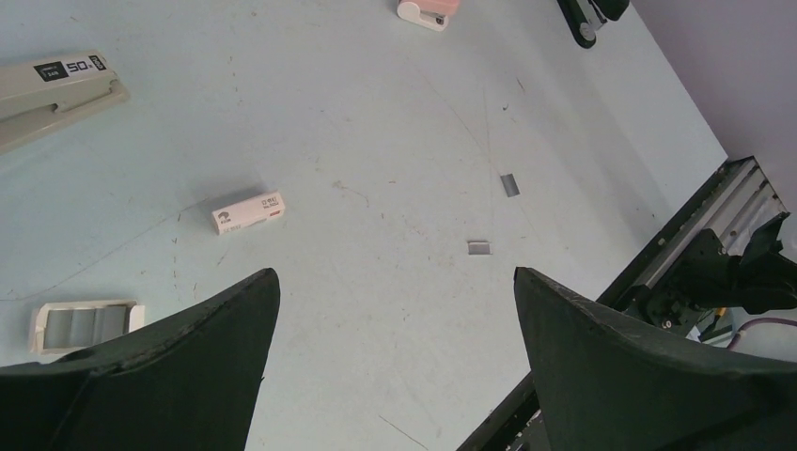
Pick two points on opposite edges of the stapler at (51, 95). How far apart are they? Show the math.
Actual size ≈ 4.8 cm
Endpoints: (37, 61), (65, 125)
Apparent size = √((65 − 37)² + (125 − 61)²) = 70 px
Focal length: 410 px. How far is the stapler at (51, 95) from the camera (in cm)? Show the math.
Depth = focal length × actual size ÷ apparent size = 410 × 4.8 ÷ 70 = 28.1 cm
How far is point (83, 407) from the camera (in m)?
0.057
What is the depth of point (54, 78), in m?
0.279
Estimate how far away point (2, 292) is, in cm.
27.4
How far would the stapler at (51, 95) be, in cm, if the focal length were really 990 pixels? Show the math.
Depth = focal length × actual size ÷ apparent size = 990 × 4.8 ÷ 70 = 67.9 cm
